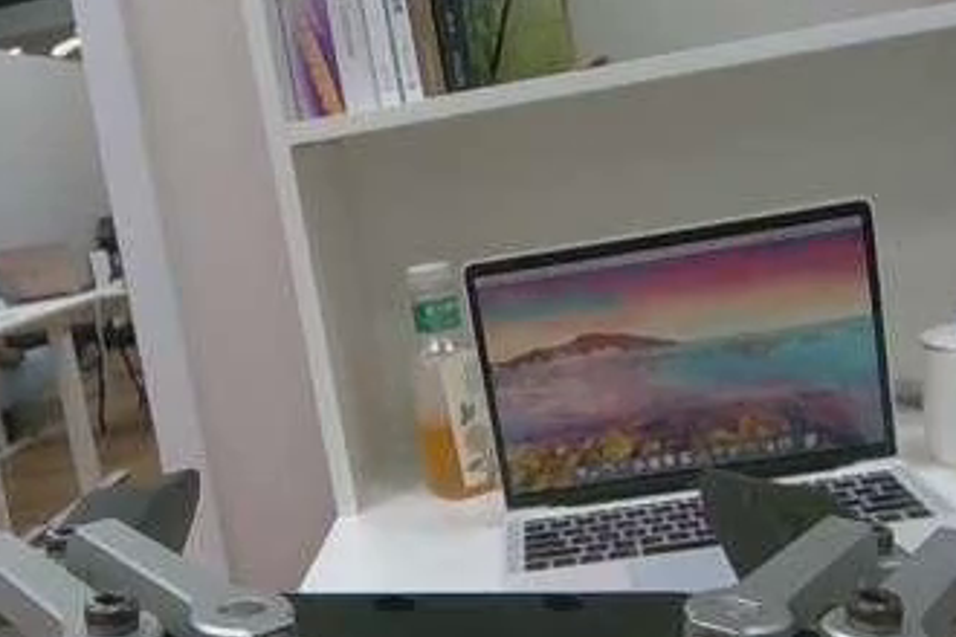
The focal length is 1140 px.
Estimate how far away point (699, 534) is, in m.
0.795
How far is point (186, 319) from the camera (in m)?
1.262
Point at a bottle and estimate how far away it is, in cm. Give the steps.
Position in the image: (453, 406)
Edge pixels: (439, 266), (460, 496)
Span in the image = sqrt((460 - 439)**2 + (496 - 266)**2) = 231 px
True span ~ 20.0 cm
Depth = focal length * true span / span in the image = 1140 * 20.0 / 231 = 98.7 cm
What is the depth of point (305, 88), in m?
1.027
